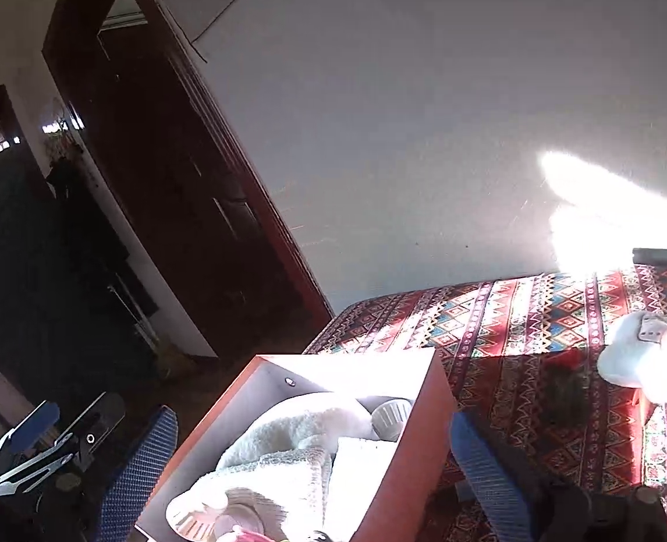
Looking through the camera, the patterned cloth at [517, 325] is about four hundred ninety-nine millimetres away.
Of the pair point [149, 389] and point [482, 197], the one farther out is point [149, 389].
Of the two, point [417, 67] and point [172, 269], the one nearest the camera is point [417, 67].
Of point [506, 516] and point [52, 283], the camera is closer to point [506, 516].
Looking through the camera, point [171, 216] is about one thousand five hundred fifty-two millimetres away.
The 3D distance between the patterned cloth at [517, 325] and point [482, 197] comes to two hundred sixty-seven millimetres.
